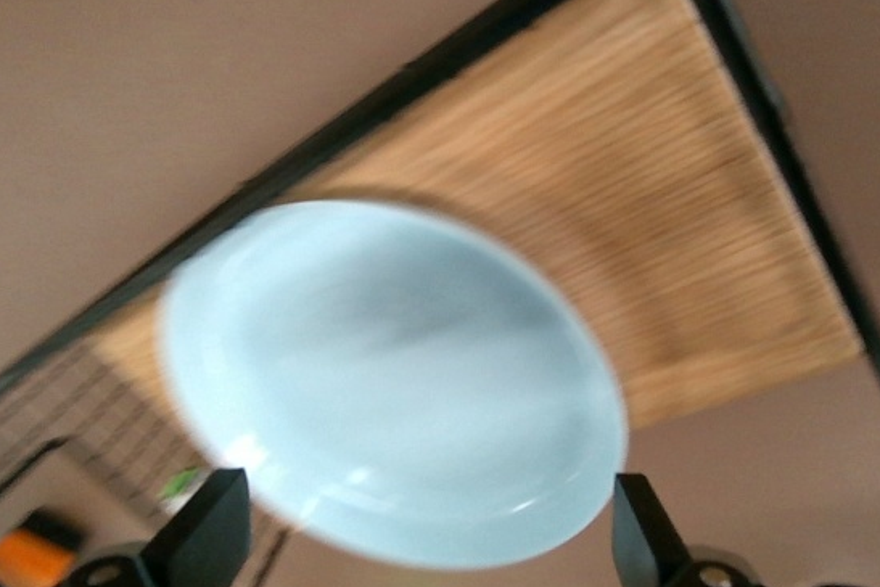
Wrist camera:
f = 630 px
> Test item: indicate whether the plate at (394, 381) is located left or right of the gripper.
(A) right
(B) left
(B) left
> How far forward is the plate, measured from the fingertips along where the gripper points?
(A) 0.092 metres
(B) 0.056 metres
(C) 0.034 metres
(A) 0.092 metres
